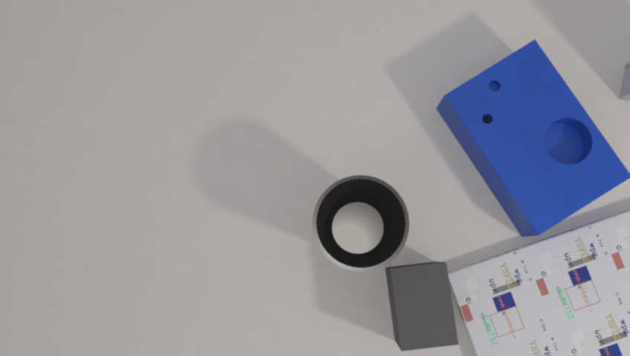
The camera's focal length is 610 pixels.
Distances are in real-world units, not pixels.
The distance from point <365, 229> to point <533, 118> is 7.0 inches.
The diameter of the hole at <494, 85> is 0.4 inches.
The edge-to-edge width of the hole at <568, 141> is 1.6 inches.
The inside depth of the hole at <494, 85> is 0.3 inches.
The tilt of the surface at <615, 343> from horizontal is 0°.
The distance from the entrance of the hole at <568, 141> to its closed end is 0.8 inches.
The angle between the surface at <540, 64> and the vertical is 90°.
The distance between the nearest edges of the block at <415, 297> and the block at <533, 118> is 3.1 inches.
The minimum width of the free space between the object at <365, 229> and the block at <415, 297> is 0.4 inches.
